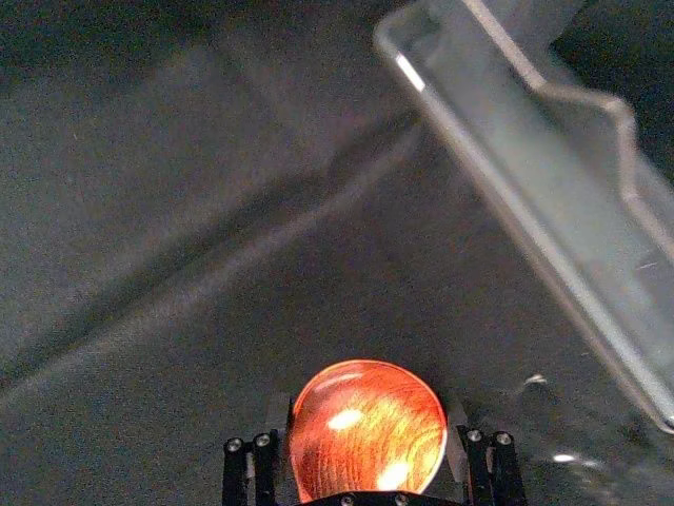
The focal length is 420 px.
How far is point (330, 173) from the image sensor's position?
0.719 ft

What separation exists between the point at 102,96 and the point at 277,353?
17.5cm

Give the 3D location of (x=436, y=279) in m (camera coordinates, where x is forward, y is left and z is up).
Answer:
(0.204, -0.049, -0.013)

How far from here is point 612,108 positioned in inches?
4.45

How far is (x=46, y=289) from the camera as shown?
0.707 feet

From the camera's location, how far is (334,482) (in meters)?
0.145

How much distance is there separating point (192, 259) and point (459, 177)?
14.4 centimetres

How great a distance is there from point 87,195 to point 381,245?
16.1 centimetres

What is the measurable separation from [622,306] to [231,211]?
195 mm

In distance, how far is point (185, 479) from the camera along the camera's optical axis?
196 mm

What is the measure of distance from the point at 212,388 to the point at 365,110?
16.5cm

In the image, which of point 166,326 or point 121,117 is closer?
point 166,326

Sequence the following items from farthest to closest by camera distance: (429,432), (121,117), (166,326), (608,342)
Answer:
(121,117)
(166,326)
(608,342)
(429,432)

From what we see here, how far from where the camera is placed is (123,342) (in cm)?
20.8

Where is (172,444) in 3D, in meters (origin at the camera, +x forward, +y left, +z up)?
(0.198, 0.079, -0.092)

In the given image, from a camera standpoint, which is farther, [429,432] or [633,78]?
[633,78]

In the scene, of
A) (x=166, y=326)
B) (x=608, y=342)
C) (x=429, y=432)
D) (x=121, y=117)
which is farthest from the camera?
(x=121, y=117)

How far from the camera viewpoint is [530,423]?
191 mm

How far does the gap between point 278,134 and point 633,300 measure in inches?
7.59

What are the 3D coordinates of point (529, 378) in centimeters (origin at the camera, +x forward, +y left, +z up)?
(19.4, -9.1, -5.9)

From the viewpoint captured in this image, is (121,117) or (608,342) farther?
(121,117)

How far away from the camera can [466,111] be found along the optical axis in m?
0.212

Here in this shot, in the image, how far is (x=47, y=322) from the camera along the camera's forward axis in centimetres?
21.2
